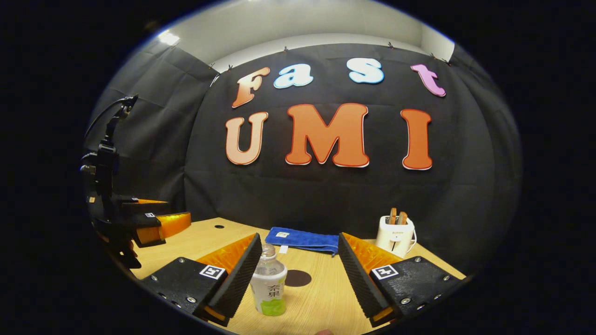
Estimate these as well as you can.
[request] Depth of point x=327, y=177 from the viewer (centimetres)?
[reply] 56.8 cm.
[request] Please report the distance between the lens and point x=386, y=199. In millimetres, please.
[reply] 487 mm.
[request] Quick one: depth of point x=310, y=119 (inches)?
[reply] 23.4 in.
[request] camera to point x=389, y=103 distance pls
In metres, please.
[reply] 0.482 m.
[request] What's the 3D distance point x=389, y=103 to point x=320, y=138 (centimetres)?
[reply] 36.2 cm.
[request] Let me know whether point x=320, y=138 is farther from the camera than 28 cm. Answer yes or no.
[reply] Yes.
